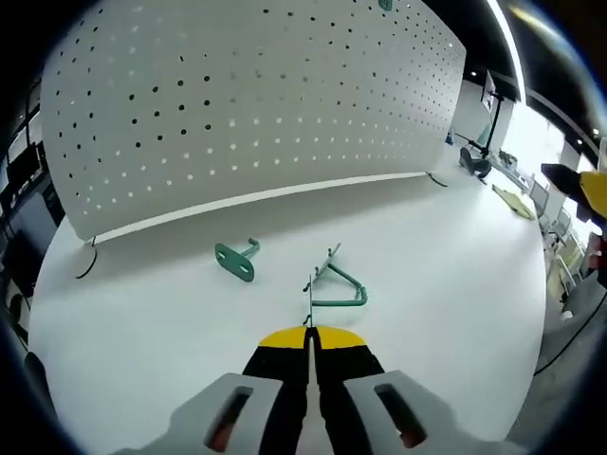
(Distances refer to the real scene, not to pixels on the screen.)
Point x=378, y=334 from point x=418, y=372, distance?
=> 2.0 inches
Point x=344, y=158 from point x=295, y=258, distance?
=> 6.8 inches
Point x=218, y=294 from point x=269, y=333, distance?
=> 2.1 inches
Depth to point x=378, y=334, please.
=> 5.4 inches
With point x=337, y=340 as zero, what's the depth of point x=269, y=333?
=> 1.9 inches
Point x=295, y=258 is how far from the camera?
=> 7.4 inches
